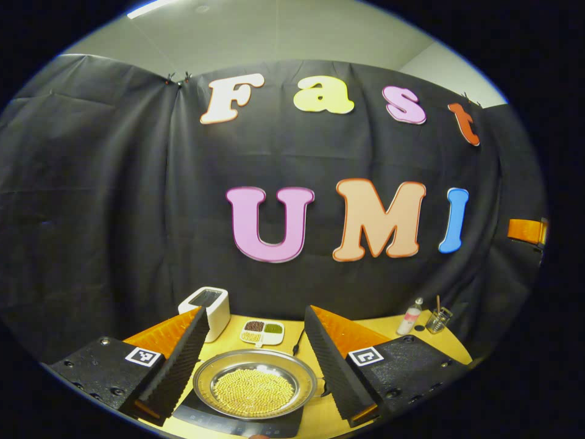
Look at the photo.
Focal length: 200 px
How much distance separates the camera from the divided dish near 261,332?
a: 59 cm
b: 34 cm
a
Which object has the greater depth, the toaster near 211,308 or point 296,305?
a: the toaster near 211,308
b: point 296,305
b
What's the range from the camera to the wooden table near 387,327?
a: 110 cm
b: 35 cm
c: 20 cm
d: 62 cm
d
Give me the range from the camera to point 242,89.
a: 39 cm
b: 60 cm
b
Range to point 267,246?
a: 361 cm
b: 204 cm
c: 115 cm
d: 65 cm
d
